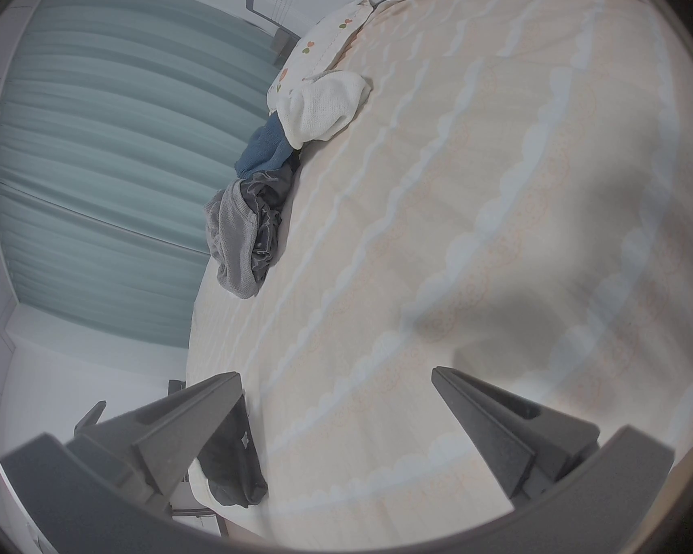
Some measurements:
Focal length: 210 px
Prompt: From the camera, how far is the spot at pixel (175, 350)?
Response: 215.0 centimetres.

Prompt: Judging by depth only, is the spot at pixel (172, 197) nearer to the viewer than the spot at pixel (452, 138)? Return a boolean.
Response: False

Prompt: I want to know how far the spot at pixel (188, 206) is from the camera.
Response: 129.2 centimetres.

Prompt: Nearer to camera: the spot at pixel (154, 148), or the spot at pixel (303, 114)?
Response: The spot at pixel (303, 114).

Prompt: Find the distance between the spot at pixel (290, 121) and the camera.
Response: 24.3 centimetres.

